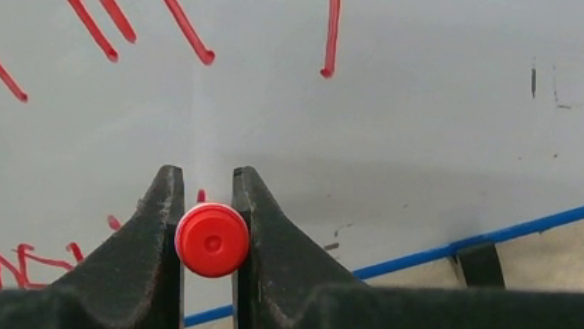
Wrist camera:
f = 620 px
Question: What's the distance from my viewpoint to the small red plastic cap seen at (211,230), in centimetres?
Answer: ~9.3 cm.

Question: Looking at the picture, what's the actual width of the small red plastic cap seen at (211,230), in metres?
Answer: ~0.011 m.

